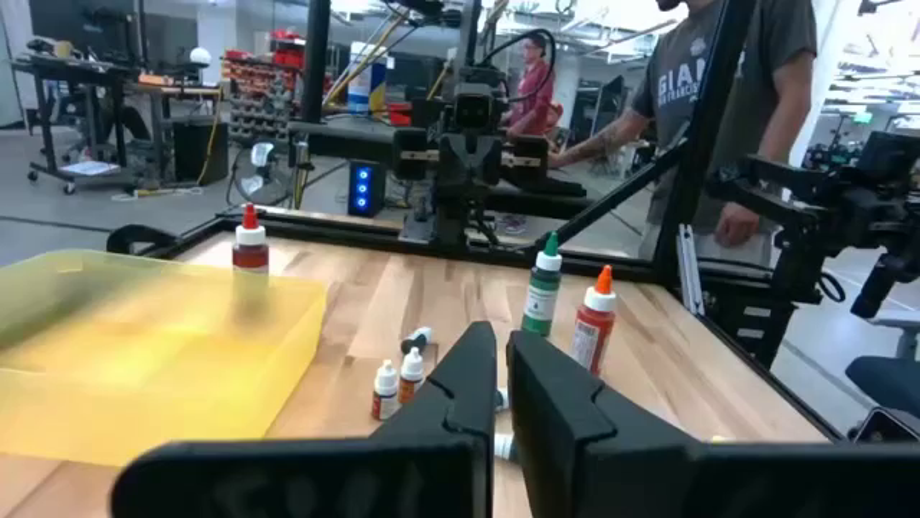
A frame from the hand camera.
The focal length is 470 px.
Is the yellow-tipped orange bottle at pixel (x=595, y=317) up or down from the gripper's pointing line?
Down
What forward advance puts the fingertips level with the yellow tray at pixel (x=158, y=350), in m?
0.205 meters
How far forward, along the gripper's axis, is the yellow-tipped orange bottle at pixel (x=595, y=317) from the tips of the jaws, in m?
0.258 meters
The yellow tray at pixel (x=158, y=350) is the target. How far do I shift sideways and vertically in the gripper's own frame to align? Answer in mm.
Left: 240 millimeters, down: 124 millimeters
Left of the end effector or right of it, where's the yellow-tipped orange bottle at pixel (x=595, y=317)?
Right
